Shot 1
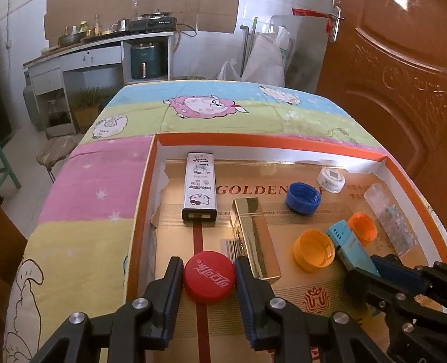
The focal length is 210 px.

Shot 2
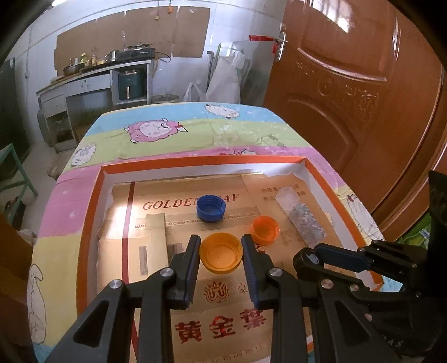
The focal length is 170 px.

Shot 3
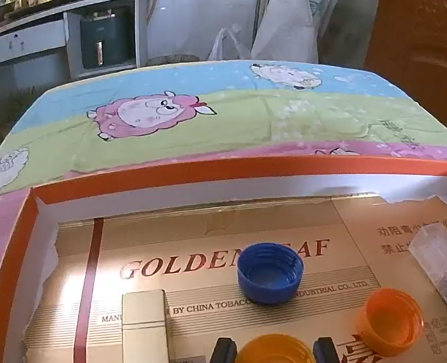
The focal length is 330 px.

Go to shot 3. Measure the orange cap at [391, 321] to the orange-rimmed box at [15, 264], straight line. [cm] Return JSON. {"answer_cm": 18.5}
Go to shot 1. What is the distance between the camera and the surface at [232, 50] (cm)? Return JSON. {"answer_cm": 165.9}
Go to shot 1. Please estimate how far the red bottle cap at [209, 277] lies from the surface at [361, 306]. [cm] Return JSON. {"answer_cm": 11.8}
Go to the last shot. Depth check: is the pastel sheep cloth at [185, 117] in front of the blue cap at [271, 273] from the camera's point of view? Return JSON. {"answer": false}
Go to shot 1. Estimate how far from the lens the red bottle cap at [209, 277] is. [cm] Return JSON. {"answer_cm": 10.4}
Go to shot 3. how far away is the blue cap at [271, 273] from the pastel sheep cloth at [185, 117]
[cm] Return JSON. {"answer_cm": 20.3}
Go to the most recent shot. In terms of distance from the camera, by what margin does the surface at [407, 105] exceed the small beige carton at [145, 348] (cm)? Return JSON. {"answer_cm": 28.5}
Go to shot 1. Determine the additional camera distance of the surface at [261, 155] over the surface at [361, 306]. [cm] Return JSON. {"answer_cm": 10.5}
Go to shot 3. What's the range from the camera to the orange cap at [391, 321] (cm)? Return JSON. {"answer_cm": 12.1}
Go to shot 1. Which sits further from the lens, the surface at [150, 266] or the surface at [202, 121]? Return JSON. {"answer": "surface at [202, 121]"}
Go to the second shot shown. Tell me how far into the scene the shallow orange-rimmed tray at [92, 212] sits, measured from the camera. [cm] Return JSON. {"answer_cm": 13.9}
